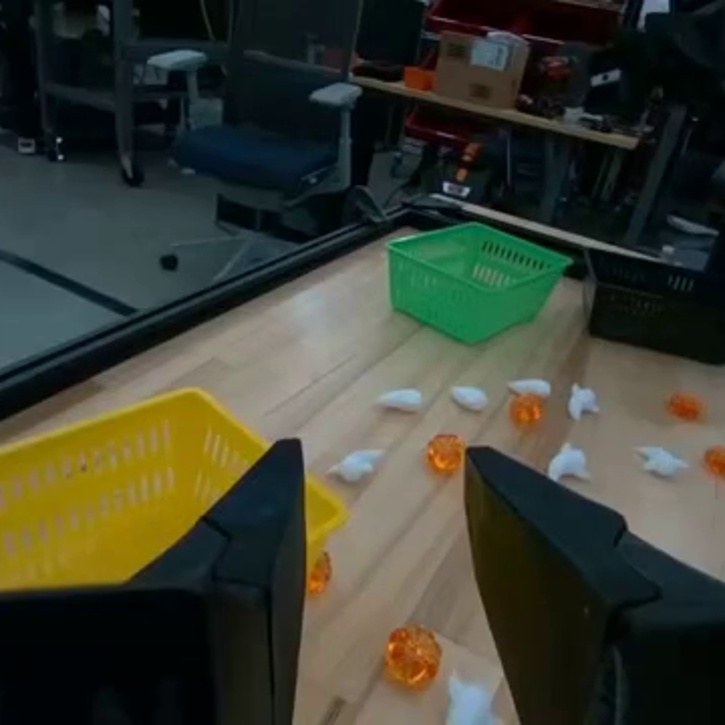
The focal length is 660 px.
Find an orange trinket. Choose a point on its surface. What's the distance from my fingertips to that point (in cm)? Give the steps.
Where the fingertips would meet: pixel (421, 482), depth ≈ 11.0 cm
Orange trinket: pixel (411, 655), depth ≈ 26.3 cm
Forward = object depth − fingertip depth = 26.3 − 11.0 = 15.3 cm
Right of the fingertips ≈ 1.1 cm
Down from the fingertips ≈ 9.7 cm
Total distance = √(forward² + right² + down²) = √(15.3² + 1.1² + 9.7²) = 18.1 cm
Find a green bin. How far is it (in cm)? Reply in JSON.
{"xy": [484, 262], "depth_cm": 65.2}
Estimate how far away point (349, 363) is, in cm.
48.4
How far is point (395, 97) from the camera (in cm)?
265.1
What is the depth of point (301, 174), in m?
2.169
